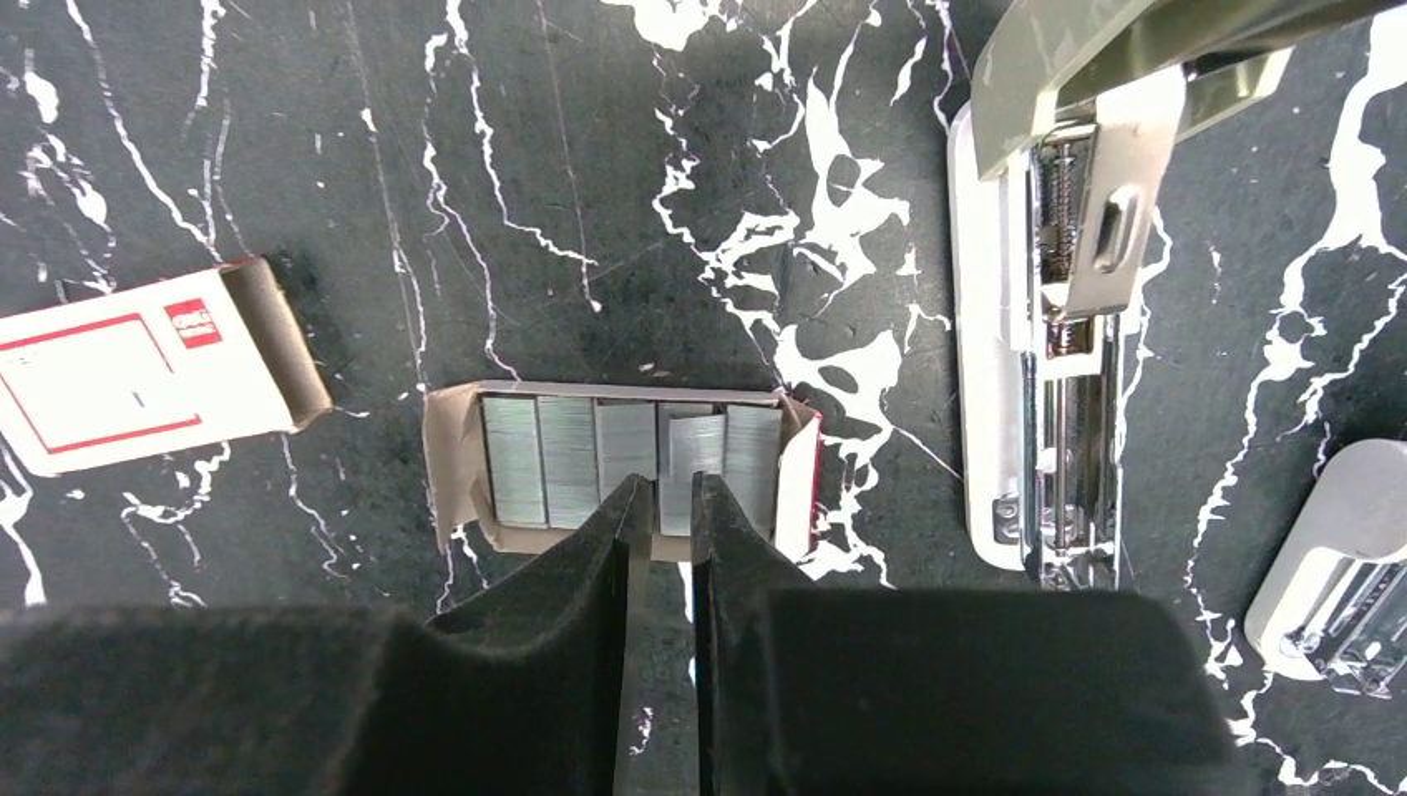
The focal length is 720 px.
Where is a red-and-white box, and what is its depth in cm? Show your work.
Position in the image: (158, 368)
Edges: (137, 289), (173, 450)
Size in the image = √((173 - 137)² + (450 - 289)²) = 165 px
Actual size ≈ 3.7 cm
Depth = focal length × actual size / size in the image = 720 × 3.7 / 165 = 16.1 cm
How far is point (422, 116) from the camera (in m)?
0.14
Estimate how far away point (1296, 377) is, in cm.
15.3
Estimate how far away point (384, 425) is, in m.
0.17
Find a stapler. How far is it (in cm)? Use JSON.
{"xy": [1105, 78], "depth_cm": 8.7}
